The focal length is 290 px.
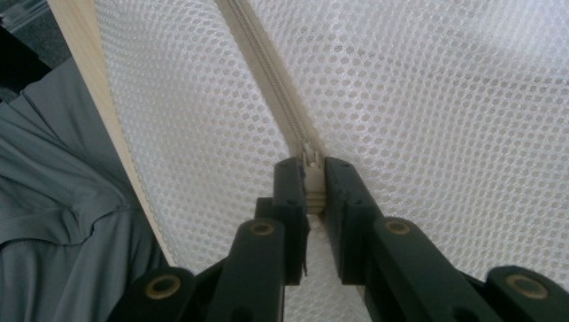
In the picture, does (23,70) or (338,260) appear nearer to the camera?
(338,260)

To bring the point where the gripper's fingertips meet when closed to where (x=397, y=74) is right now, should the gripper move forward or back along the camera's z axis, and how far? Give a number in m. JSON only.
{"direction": "forward", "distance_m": 0.020}

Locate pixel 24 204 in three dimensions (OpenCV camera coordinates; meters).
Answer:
(-0.194, 0.033, 0.217)

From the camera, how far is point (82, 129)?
0.25 m

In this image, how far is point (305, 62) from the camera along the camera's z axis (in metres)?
0.12

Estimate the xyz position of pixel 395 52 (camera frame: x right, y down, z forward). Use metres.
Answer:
(0.052, -0.050, 0.135)

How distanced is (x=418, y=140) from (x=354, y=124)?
29 millimetres

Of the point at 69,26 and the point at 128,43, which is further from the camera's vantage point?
the point at 69,26

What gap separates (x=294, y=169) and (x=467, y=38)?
9.8cm

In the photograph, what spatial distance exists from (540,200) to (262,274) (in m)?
0.12

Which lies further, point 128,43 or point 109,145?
point 109,145

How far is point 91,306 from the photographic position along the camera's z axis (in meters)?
0.20

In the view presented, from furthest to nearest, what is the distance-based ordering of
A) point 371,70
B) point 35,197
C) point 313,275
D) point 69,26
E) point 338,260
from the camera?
point 35,197 → point 69,26 → point 371,70 → point 313,275 → point 338,260

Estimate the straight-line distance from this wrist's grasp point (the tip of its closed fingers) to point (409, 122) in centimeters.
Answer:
5.1

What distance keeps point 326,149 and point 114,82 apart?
0.12 metres

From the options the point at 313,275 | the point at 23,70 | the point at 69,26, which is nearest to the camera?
the point at 313,275

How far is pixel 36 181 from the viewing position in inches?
8.99

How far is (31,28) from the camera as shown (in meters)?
0.99

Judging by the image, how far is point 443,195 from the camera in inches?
4.51

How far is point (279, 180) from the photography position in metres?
0.09

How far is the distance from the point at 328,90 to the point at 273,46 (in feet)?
0.11

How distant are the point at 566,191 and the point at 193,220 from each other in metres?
0.15

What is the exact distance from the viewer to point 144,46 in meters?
0.13

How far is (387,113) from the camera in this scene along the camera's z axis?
128 millimetres

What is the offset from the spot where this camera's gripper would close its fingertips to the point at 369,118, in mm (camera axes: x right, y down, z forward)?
(28, -25, 14)

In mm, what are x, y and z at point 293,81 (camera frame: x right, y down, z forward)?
(4, -32, 119)

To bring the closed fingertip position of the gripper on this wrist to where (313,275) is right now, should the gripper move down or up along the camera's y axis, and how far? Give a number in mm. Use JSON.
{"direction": "down", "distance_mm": 33}
